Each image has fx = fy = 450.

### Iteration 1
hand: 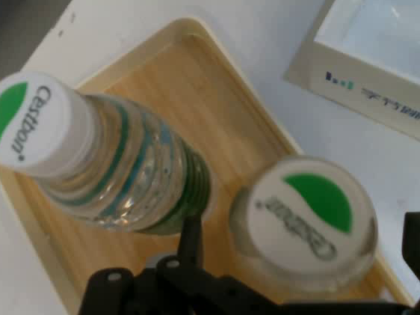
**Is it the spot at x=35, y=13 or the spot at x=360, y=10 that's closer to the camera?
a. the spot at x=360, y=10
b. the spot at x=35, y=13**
a


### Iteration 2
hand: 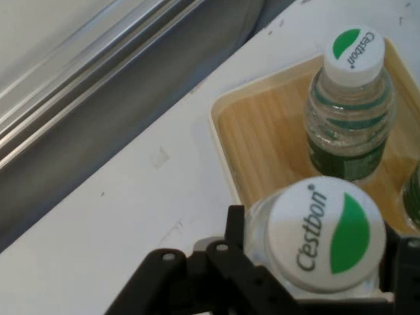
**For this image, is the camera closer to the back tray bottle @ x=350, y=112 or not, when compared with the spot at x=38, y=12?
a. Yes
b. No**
a

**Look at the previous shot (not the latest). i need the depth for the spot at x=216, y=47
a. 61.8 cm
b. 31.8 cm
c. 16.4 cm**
b

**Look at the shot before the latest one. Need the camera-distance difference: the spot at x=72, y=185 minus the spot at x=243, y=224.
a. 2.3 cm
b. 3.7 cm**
b

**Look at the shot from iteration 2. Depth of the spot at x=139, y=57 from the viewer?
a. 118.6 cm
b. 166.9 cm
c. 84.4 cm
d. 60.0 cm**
d

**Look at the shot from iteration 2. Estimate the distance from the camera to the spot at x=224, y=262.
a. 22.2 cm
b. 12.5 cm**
b

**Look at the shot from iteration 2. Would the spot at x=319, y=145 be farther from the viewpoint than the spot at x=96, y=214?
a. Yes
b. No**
b

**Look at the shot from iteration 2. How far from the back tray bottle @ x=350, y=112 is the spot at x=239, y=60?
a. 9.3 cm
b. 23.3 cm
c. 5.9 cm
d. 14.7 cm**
b

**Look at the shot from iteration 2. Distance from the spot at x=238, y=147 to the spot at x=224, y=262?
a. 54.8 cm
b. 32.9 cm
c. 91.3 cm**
b

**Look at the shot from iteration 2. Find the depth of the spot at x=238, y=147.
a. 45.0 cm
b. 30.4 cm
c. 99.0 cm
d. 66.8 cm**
a

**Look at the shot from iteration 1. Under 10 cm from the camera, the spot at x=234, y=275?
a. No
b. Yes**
a

